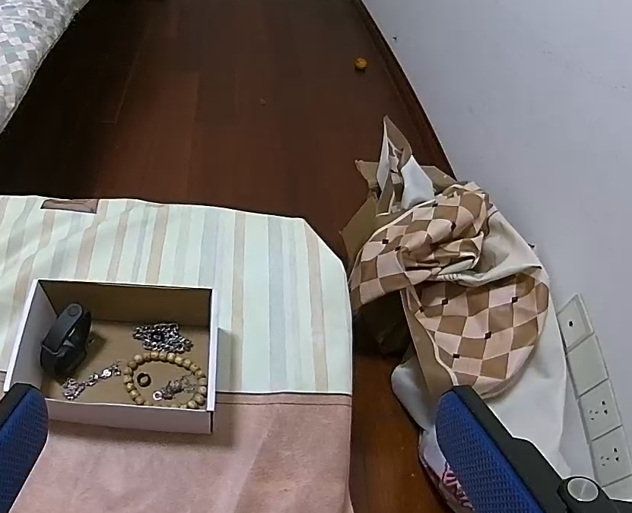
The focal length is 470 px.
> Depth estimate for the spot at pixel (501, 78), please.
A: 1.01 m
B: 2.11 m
A
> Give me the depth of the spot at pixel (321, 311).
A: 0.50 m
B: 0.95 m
A
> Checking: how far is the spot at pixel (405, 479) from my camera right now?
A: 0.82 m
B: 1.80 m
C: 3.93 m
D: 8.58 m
A
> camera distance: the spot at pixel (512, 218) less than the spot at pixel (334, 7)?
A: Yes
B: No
A
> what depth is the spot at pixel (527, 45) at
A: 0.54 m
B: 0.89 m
B
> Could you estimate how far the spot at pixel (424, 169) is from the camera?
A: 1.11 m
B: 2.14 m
A
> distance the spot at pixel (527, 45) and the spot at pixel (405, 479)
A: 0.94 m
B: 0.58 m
A
